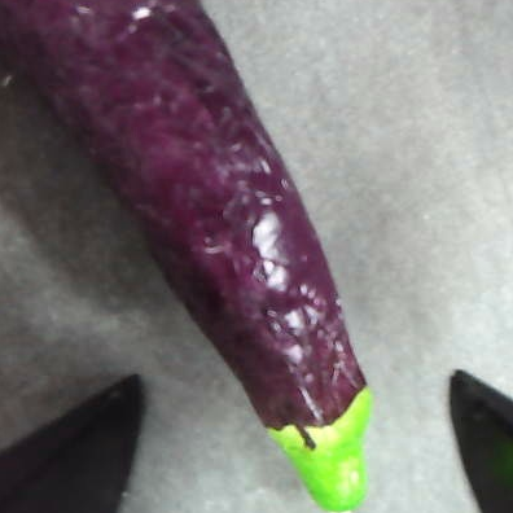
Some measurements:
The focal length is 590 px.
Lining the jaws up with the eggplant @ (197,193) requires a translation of 0.02 m to the left and 0.05 m up.
